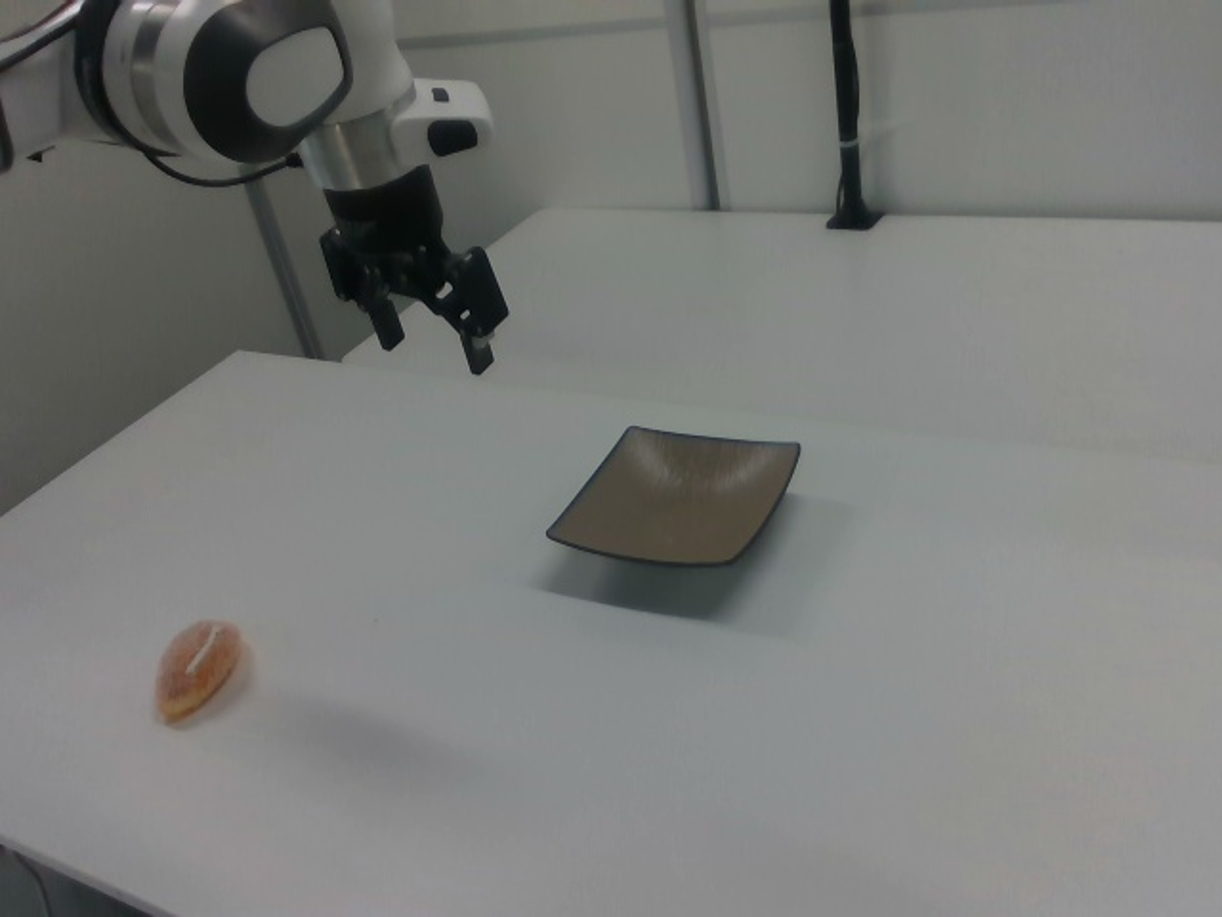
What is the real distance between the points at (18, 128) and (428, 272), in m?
0.273
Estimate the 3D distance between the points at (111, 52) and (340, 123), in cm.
13.7
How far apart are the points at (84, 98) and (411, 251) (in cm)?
22.8
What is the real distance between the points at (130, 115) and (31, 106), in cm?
5.5
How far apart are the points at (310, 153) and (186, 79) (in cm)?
13.2
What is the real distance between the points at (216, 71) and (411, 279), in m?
0.228
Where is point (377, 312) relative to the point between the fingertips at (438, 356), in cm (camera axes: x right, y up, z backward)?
-4.7, 3.4, 0.6
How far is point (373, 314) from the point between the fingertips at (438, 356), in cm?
6.0
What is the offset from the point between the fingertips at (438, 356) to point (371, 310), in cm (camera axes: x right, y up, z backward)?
-5.0, 3.5, 1.1
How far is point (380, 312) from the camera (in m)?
0.907
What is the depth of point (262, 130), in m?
0.658
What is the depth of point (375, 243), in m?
0.801
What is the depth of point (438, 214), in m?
0.819
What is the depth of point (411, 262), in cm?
83.2
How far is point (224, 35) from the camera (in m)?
0.633
